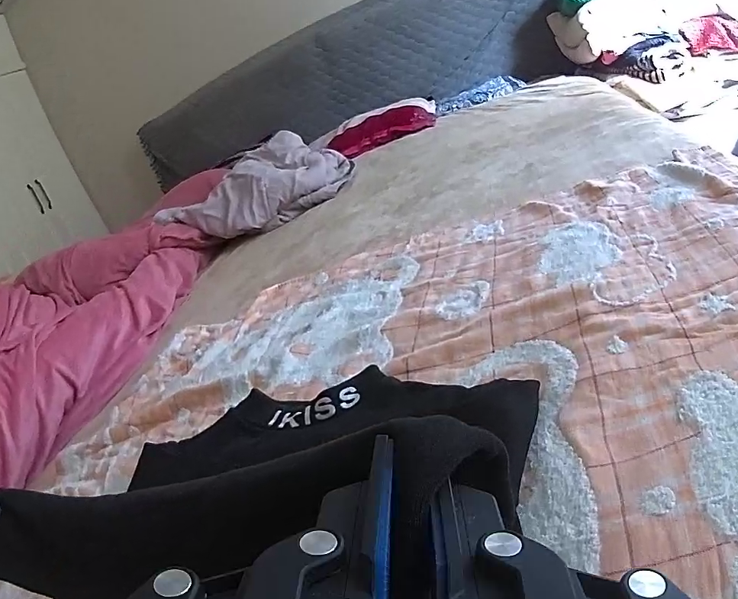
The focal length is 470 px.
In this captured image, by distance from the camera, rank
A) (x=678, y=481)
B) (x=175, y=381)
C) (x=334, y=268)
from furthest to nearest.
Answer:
(x=334, y=268), (x=175, y=381), (x=678, y=481)

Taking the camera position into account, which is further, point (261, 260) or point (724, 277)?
point (261, 260)

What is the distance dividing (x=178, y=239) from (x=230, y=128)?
119.4 centimetres

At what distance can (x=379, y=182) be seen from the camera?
116.6 centimetres

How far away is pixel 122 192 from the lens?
2.63m

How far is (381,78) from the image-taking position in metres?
1.91

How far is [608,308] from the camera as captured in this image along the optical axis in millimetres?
362

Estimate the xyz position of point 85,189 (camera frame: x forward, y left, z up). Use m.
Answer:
(2.669, 1.911, 0.762)

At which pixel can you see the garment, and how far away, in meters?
[335,413], 0.398 meters

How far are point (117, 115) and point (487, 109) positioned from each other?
218.0 centimetres

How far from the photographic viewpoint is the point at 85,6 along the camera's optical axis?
2.05 meters

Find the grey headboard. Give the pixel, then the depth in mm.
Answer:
[381,40], 1855 mm

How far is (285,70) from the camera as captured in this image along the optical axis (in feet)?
6.59

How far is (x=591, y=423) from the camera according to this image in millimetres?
276

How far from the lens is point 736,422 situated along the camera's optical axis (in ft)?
0.69

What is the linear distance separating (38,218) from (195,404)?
2585 mm

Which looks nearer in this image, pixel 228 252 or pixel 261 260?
pixel 261 260

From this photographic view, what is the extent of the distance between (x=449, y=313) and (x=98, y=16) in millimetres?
2935

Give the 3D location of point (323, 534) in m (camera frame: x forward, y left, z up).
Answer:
(0.076, 0.009, -0.042)
